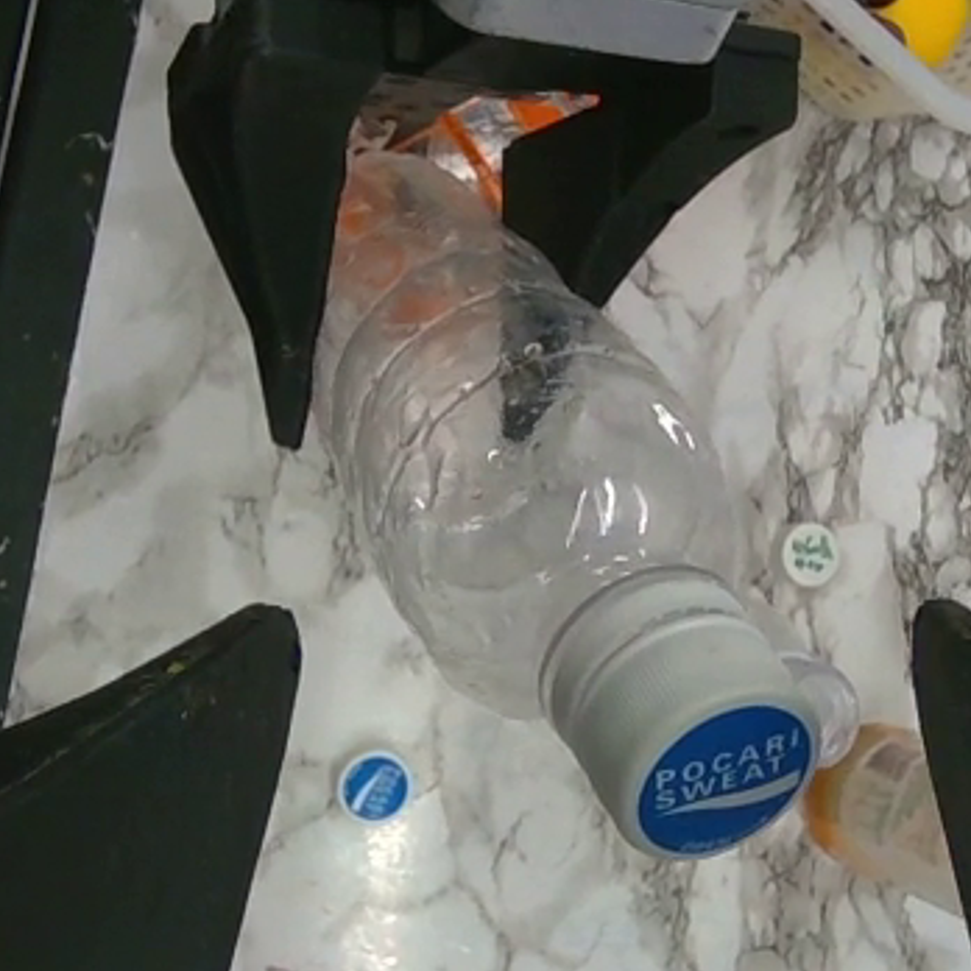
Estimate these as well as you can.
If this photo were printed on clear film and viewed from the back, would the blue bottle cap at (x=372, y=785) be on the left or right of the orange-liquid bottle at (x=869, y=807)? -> right
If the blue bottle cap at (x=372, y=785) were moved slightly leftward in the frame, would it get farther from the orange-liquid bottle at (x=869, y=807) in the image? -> yes
